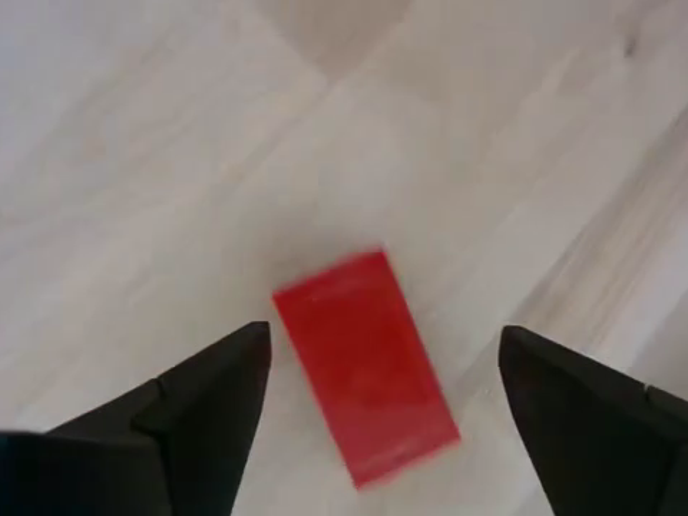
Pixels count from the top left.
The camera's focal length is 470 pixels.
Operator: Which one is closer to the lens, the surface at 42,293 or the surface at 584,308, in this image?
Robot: surface at 42,293
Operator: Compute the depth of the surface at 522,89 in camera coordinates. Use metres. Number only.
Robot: 0.156
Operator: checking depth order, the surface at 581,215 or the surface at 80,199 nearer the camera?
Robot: surface at 80,199
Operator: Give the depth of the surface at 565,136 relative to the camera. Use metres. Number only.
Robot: 0.159
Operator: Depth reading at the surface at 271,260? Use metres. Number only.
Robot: 0.140
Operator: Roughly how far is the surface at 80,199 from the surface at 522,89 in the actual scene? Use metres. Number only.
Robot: 0.142
